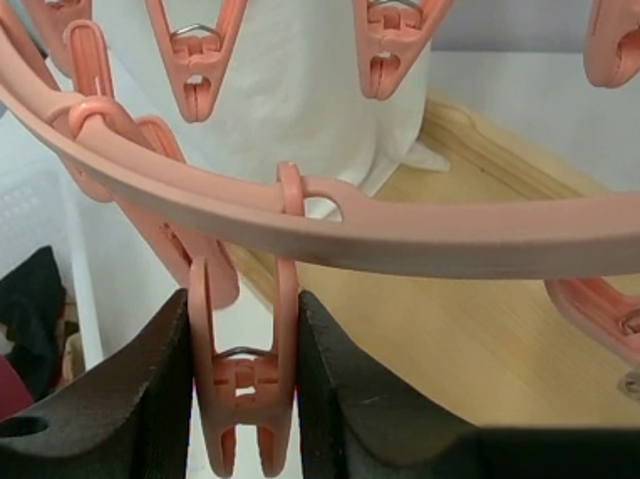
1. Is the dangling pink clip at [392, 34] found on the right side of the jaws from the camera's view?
yep
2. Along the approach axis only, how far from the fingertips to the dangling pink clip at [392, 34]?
8.5 centimetres
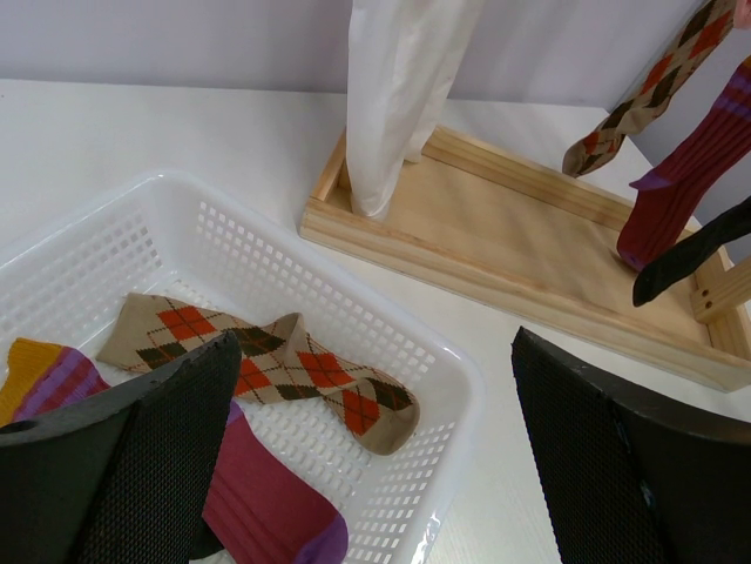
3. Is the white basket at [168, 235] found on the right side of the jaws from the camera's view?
nope
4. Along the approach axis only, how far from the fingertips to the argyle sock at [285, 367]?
12.1 centimetres
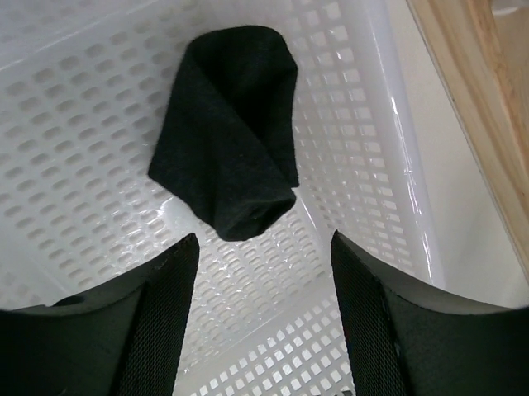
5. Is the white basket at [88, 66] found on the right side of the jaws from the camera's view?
nope
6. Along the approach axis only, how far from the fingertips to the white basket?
9.7 centimetres
